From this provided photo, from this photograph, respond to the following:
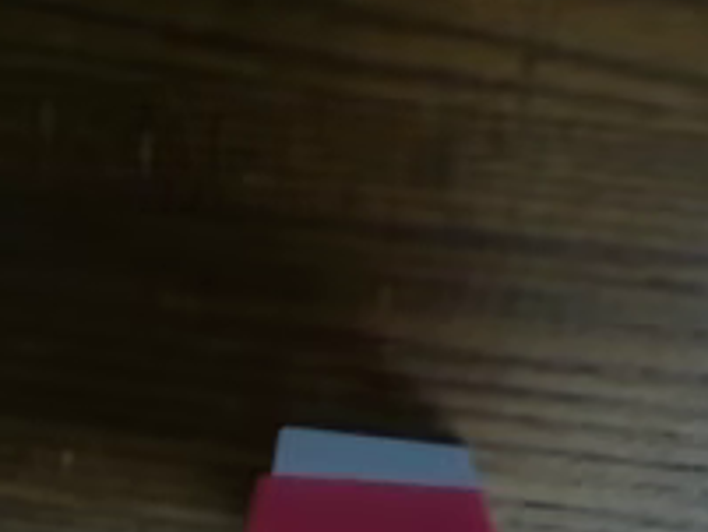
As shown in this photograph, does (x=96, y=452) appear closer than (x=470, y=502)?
No

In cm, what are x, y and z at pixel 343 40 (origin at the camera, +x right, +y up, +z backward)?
(-0.1, 2.8, -14.7)

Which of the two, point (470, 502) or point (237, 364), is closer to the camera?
point (470, 502)

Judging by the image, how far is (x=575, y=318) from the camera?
152mm

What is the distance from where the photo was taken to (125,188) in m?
0.15

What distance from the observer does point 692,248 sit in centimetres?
15.1

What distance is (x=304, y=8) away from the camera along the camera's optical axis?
5.76 inches

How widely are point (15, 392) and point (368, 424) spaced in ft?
0.16

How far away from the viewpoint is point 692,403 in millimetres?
154

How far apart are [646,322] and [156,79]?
0.07m

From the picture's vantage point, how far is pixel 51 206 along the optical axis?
14.9 centimetres

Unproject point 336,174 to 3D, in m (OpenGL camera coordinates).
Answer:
(-0.002, 0.011, -0.149)

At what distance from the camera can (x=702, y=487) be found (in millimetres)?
155

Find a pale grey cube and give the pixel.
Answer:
(382,459)

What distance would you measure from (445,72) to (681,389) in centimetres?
5.2

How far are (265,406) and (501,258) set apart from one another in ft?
0.12

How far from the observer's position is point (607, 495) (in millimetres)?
155
